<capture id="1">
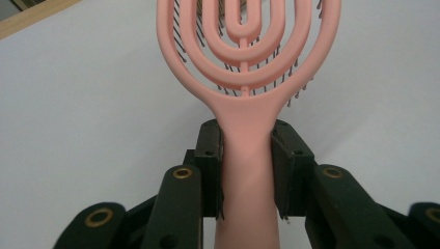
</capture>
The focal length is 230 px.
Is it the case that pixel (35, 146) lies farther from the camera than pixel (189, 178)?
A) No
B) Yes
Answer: B) Yes
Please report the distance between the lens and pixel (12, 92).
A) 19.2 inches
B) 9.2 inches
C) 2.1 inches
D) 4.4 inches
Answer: B) 9.2 inches
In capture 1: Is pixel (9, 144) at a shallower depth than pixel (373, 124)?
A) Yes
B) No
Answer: B) No
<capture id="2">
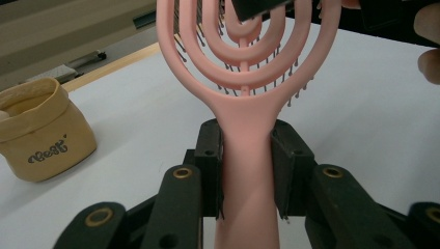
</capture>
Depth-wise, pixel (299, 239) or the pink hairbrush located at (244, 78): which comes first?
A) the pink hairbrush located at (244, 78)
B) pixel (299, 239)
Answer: A) the pink hairbrush located at (244, 78)
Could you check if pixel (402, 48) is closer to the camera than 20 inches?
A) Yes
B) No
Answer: A) Yes
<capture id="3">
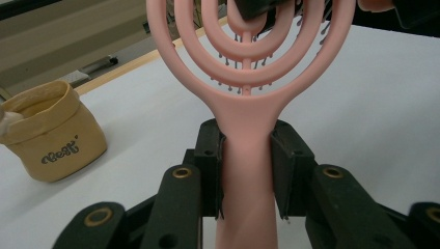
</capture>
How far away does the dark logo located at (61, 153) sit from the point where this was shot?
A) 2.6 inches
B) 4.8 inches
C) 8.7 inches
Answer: C) 8.7 inches
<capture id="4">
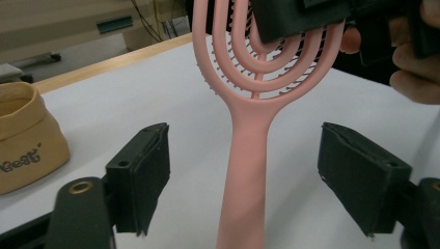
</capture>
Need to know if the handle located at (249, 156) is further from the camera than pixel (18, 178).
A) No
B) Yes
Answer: A) No
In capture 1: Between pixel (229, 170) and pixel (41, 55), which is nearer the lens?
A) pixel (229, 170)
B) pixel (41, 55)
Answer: A) pixel (229, 170)
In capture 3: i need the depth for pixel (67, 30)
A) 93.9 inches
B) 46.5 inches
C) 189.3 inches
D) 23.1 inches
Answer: B) 46.5 inches
